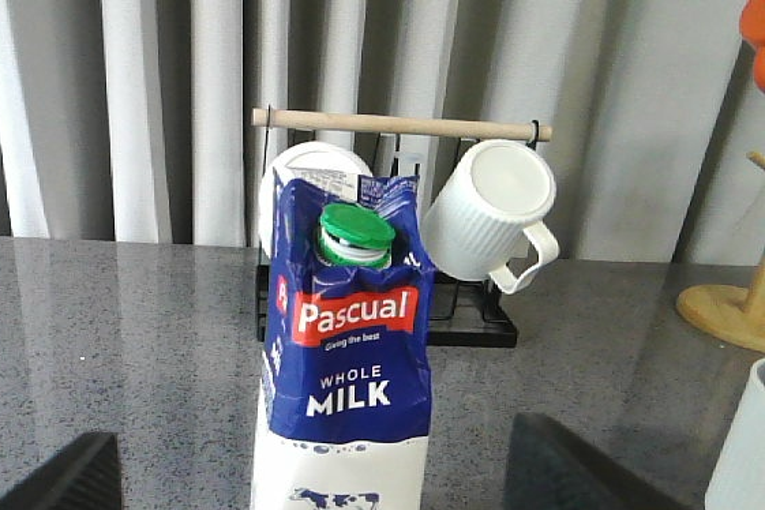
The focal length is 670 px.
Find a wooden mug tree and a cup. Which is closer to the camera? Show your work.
Wooden mug tree: at (727, 312), depth ~ 65.1 cm
Cup: at (497, 198), depth ~ 49.3 cm
Comparison: 49.3 < 65.1
Answer: cup
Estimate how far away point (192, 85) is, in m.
0.671
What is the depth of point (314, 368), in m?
0.255
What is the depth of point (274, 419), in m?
0.270
